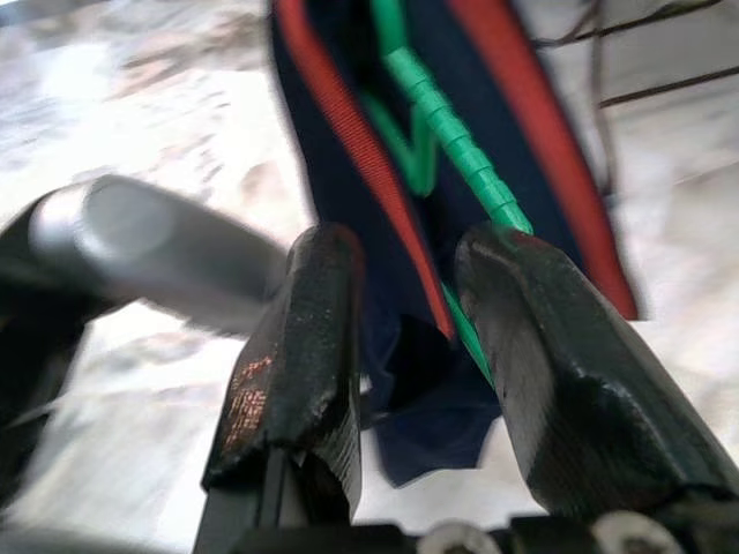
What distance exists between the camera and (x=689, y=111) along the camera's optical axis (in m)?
0.938

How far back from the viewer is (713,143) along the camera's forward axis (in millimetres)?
907

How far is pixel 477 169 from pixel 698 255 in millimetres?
911

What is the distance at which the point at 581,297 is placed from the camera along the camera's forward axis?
6.5 cm

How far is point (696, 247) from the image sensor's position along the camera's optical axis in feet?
2.813

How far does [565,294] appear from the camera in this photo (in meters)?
0.065

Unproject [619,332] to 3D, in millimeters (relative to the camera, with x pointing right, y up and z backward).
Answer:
(33, -8, -62)

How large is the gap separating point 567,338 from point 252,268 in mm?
332

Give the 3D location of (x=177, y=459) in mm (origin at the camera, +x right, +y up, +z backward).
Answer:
(-367, -357, -880)

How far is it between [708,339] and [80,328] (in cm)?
95.2

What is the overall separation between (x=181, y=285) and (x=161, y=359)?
769 millimetres

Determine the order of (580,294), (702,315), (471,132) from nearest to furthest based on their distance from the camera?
(580,294) → (471,132) → (702,315)

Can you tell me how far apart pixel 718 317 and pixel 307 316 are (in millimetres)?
993

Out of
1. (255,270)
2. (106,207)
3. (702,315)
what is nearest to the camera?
(106,207)

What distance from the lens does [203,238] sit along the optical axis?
337 millimetres

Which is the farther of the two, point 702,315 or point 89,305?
point 702,315

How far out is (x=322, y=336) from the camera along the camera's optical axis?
0.061m

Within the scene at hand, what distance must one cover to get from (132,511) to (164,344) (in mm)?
331

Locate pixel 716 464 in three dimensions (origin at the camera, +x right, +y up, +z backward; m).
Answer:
(0.045, -0.025, -0.061)

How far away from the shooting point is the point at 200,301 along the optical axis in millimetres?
348

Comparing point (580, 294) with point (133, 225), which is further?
point (133, 225)

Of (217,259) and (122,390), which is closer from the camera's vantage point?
(217,259)

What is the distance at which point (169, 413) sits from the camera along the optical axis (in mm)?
931
